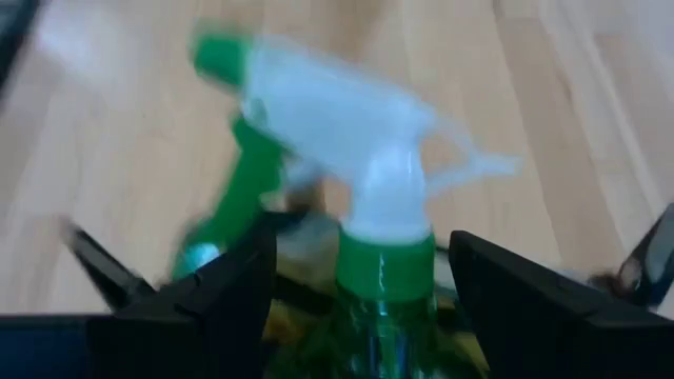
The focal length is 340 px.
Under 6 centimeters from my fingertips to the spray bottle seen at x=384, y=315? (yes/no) yes
